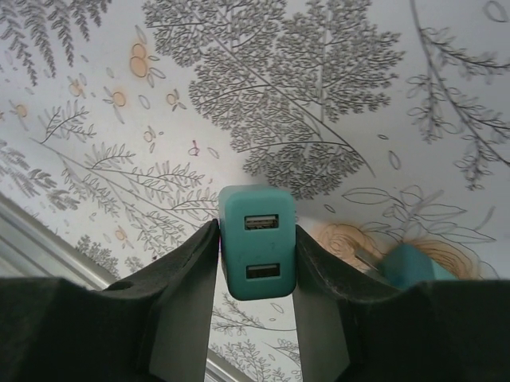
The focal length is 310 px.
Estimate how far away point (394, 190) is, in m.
0.14
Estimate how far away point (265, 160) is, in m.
0.16
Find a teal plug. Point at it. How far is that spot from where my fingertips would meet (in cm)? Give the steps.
Where the fingertips would meet: pixel (252, 230), depth: about 14.9 cm
Teal plug: pixel (257, 214), depth: about 11.3 cm
Forward = object depth - fingertip depth = 11.3 - 14.9 = -3.6 cm
Right of the fingertips: about 0.2 cm
Down from the fingertips: about -1.0 cm
Straight-line distance = sqrt(forward^2 + right^2 + down^2) = sqrt((-3.6)^2 + 0.2^2 + (-1.0)^2) = 3.7 cm
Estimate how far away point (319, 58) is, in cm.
13.0
